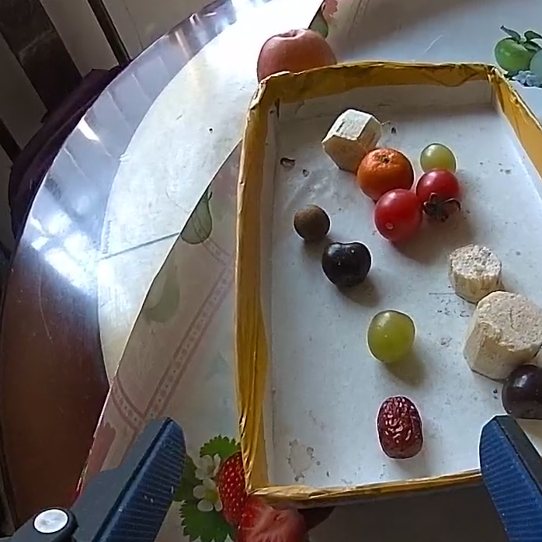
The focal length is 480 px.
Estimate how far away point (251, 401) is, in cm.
20.4
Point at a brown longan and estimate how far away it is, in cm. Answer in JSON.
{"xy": [310, 220], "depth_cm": 28.7}
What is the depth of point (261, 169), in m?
0.303
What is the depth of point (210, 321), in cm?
26.5
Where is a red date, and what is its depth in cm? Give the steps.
Location: (400, 425)
Edges: (396, 395), (403, 459)
Apparent size = √((403 - 396)² + (459 - 395)²) = 64 px
Physical size ≈ 3.0 cm
Distance from the camera = focal length × physical size / apparent size = 480 × 3.0 / 64 = 22.5 cm
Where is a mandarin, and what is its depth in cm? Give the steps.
Location: (384, 173)
Edges: (356, 181), (411, 163)
Apparent size = √((411 - 356)² + (181 - 163)²) = 58 px
Physical size ≈ 3.6 cm
Distance from the camera = focal length × physical size / apparent size = 480 × 3.6 / 58 = 29.8 cm
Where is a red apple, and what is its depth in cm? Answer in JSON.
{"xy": [295, 51], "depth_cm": 33.6}
